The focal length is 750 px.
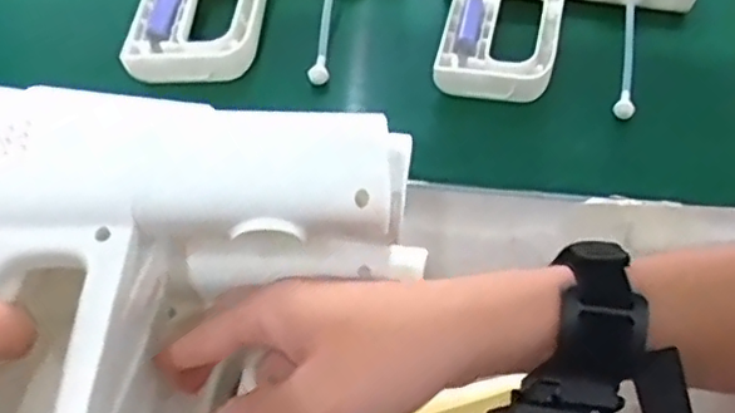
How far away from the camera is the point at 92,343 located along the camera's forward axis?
29.8cm

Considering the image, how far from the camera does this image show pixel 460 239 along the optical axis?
0.47 meters

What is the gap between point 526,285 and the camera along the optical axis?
0.29 m

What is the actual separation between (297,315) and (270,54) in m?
0.33

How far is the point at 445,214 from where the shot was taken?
47.4cm

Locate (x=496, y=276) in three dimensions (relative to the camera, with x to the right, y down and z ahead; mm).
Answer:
(52, 28, 297)

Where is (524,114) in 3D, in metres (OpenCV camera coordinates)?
(0.118, -0.069, 0.549)

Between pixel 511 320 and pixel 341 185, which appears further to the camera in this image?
pixel 341 185

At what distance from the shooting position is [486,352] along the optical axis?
28.3 centimetres

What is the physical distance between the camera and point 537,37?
0.56m

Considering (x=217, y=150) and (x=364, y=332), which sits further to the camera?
(x=217, y=150)

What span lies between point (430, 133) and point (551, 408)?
316mm

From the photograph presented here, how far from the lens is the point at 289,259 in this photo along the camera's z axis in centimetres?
37.0

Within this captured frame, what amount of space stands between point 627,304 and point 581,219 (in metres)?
0.20

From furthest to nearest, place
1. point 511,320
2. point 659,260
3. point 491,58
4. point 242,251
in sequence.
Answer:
point 491,58 > point 242,251 > point 659,260 > point 511,320

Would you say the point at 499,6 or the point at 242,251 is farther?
the point at 499,6

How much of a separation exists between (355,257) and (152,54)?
270mm

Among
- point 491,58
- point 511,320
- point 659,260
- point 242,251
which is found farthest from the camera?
point 491,58

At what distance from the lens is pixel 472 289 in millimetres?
296

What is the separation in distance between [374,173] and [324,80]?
243 millimetres

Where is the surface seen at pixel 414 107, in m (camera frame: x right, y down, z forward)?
(0.037, -0.076, 0.573)

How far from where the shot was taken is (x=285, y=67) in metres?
0.57

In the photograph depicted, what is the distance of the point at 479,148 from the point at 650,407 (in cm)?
29.9
